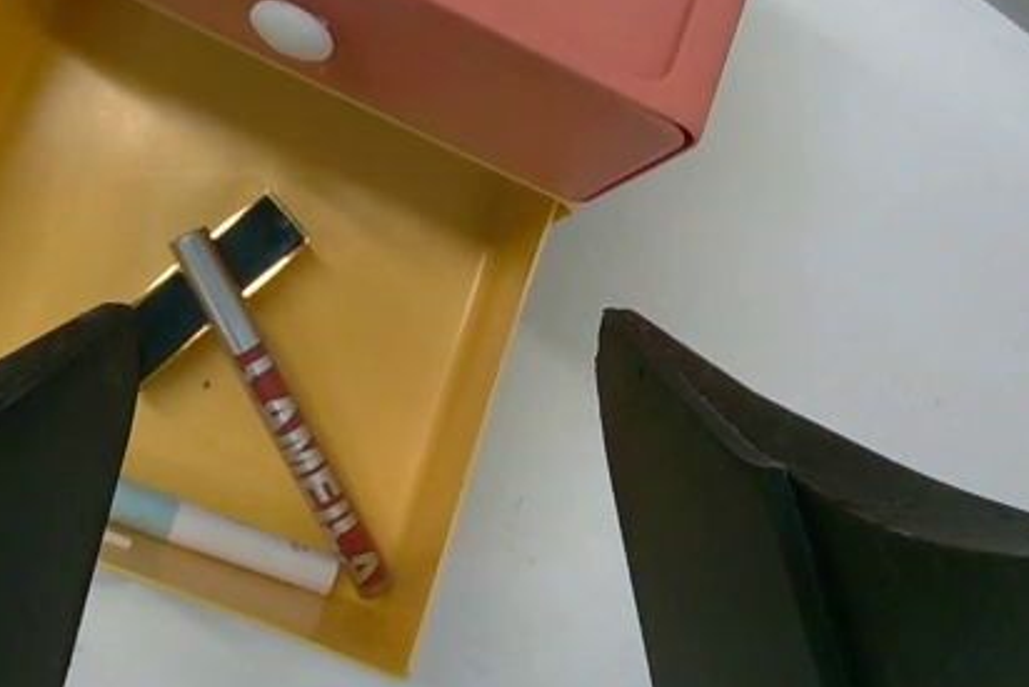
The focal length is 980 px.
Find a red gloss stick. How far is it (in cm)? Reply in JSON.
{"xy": [293, 425], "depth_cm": 30.5}
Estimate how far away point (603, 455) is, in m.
0.421
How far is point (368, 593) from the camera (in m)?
0.315
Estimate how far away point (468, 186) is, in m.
0.353
